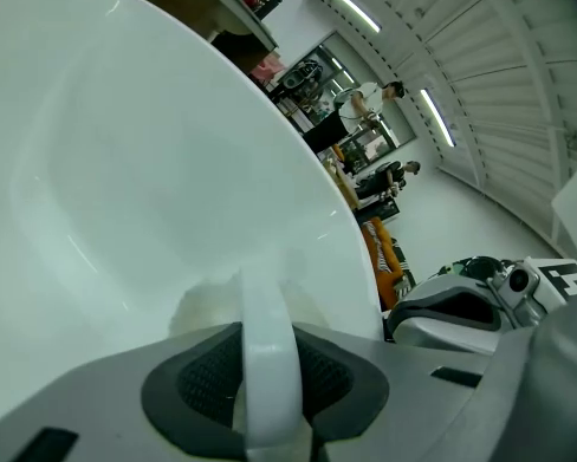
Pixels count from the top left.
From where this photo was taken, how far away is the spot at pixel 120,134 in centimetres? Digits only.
17.9
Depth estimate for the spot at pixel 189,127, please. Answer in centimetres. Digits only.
19.5
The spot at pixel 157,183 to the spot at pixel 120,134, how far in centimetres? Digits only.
10.2
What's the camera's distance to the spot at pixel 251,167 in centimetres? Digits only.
23.0
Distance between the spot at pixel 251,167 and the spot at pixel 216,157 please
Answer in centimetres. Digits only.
4.9
